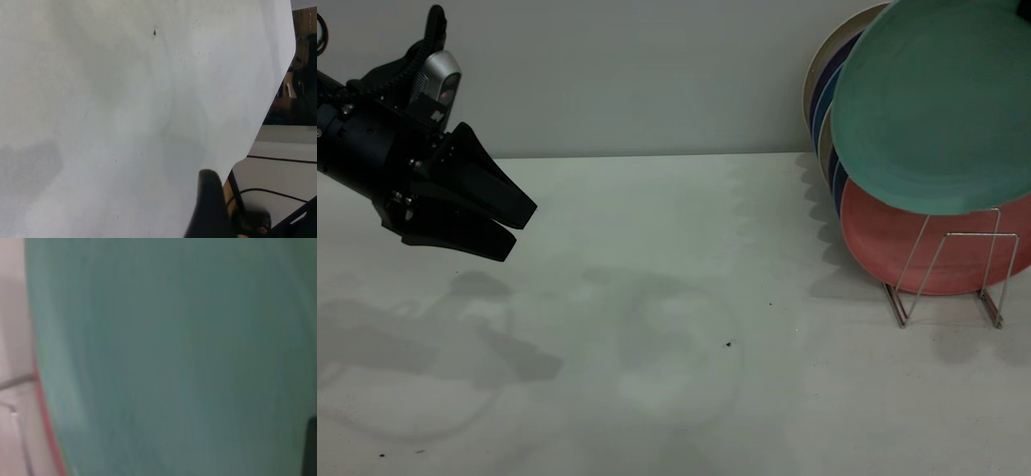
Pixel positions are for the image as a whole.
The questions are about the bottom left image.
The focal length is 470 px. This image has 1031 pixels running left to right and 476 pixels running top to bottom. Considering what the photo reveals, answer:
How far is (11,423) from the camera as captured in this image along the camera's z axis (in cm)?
34.5

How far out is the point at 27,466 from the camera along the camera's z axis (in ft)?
1.124

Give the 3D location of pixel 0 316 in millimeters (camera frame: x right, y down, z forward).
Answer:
(-117, -30, 351)

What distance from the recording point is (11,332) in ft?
1.159

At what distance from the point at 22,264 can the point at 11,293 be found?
0.97 inches

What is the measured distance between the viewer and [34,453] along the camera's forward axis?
0.350 m

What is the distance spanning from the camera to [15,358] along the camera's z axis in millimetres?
352

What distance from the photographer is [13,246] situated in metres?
0.362

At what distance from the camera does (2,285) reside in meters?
0.354

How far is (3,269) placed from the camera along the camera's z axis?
35.7 centimetres

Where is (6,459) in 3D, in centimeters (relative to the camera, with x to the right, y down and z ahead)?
(-10.8, 7.2, 34.0)

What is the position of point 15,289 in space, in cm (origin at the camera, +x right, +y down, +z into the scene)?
(-10.9, -5.2, 35.8)

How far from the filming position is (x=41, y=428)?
354mm
